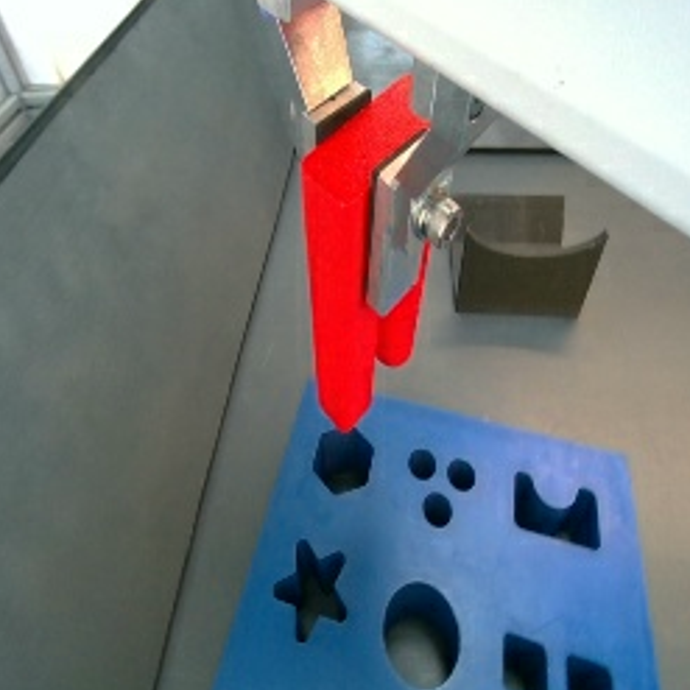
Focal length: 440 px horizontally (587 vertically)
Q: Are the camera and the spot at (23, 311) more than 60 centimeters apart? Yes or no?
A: No.
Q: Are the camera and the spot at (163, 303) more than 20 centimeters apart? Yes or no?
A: Yes.
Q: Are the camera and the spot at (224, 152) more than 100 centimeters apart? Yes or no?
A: No.
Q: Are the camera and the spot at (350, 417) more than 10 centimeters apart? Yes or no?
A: Yes.
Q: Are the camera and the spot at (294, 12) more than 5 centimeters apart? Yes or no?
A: Yes.
